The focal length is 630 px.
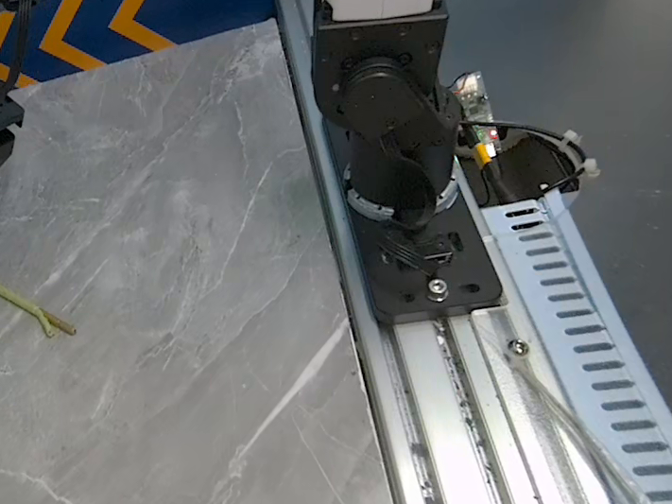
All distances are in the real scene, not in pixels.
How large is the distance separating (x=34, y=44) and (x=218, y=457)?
52.0 cm

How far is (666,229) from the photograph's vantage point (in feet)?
1.523

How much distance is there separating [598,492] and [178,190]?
0.320m

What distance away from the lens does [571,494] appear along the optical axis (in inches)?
14.32

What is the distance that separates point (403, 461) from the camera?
37.1 centimetres

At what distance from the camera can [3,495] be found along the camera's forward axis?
1.133ft

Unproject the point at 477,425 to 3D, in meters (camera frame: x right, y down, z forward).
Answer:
(0.070, 0.089, 0.390)

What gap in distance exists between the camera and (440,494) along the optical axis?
0.363m

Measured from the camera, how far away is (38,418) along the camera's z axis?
37.8 centimetres

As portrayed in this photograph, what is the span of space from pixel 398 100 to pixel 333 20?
0.174 ft

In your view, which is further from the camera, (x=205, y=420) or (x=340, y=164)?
(x=340, y=164)

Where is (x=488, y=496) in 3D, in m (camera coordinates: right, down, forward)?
(0.070, 0.116, 0.363)

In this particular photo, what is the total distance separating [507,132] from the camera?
0.520 meters

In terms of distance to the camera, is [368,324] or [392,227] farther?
[392,227]

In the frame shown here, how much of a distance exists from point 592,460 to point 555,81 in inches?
10.96

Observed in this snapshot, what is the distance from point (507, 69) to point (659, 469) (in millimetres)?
300

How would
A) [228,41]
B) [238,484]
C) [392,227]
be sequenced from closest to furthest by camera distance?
[238,484] → [392,227] → [228,41]

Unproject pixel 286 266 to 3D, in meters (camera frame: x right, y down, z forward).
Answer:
(-0.036, 0.009, 0.455)

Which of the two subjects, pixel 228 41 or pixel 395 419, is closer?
pixel 395 419

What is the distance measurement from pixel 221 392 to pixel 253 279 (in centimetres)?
8.5

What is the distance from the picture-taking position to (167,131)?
553 millimetres

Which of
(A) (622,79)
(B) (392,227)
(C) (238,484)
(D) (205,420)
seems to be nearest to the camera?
(C) (238,484)

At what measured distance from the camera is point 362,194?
18.03 inches
